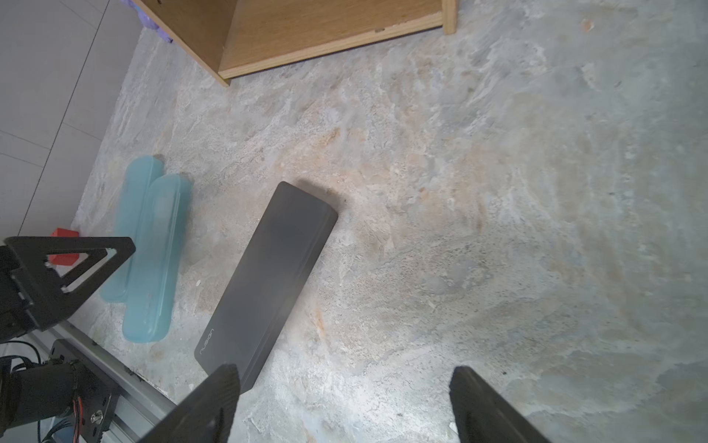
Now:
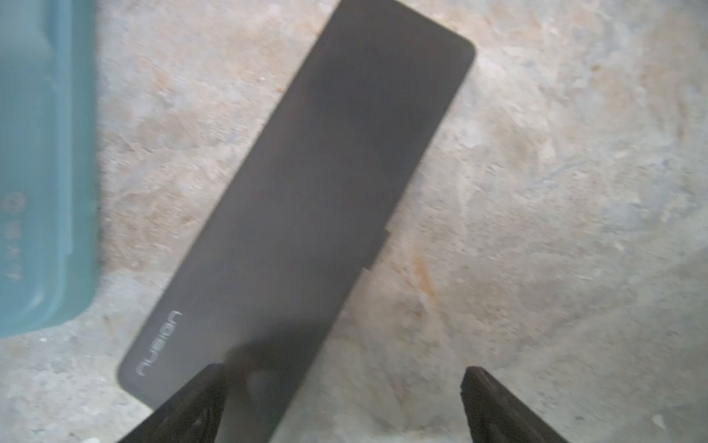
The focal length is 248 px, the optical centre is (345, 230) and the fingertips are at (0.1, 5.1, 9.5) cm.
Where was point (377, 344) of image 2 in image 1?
[296, 354]
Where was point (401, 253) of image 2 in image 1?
[309, 305]
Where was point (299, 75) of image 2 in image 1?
[259, 225]
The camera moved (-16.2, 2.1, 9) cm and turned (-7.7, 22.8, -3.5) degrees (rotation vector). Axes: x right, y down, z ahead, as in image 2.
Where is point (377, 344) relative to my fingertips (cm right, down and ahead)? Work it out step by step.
Match in image 1: (296, 354)
Lens distortion: small
Without the rotation = (296, 354) rotated by (7.7, -22.8, 3.5) degrees = (177, 326)
Shift in x = 177 − 377 = -200 px
Pixels from centre = 177 − 345 = -168 px
Depth = (focal length × move right − pixels from centre × move ahead) ÷ shift = (248 × (-16.2) − (-168) × 9) ÷ (-200) = (-4017.6 − (-1512)) ÷ (-200) = -2505.6 ÷ (-200) = 12.5 cm
Right of the camera ≈ 1.7 cm
Down from the camera ≈ 5.3 cm
Offset = (right, down, depth) − fingertips = (1.7, 5.3, 12.5) − (0.1, 5.1, 9.5) = (1.6, 0.2, 3.0) cm
Would the fingertips close on that exact spot? no
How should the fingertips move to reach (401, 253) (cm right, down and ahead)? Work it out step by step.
Match in image 1: (309, 305)
Lens distortion: small
Without the rotation = (309, 305) rotated by (7.7, -22.8, 3.5) degrees = (194, 272)
Shift in x = 194 − 401 = -207 px
Pixels from centre = 194 − 345 = -151 px
Depth = (focal length × move right − pixels from centre × move ahead) ÷ shift = (248 × (-16.2) − (-151) × 9) ÷ (-207) = (-4017.6 − (-1359)) ÷ (-207) = -2658.6 ÷ (-207) = 12.8 cm
Right of the camera = (x − centre x) × depth ÷ focal length = (401 − 345) × 12.8 ÷ 248 = 2.9 cm
Down from the camera = (y − centre y) × depth ÷ focal length = (253 − 230) × 12.8 ÷ 248 = 1.2 cm
Offset = (right, down, depth) − fingertips = (2.9, 1.2, 12.8) − (0.1, 5.1, 9.5) = (2.8, -3.9, 3.3) cm
Would the fingertips close on that exact spot? no
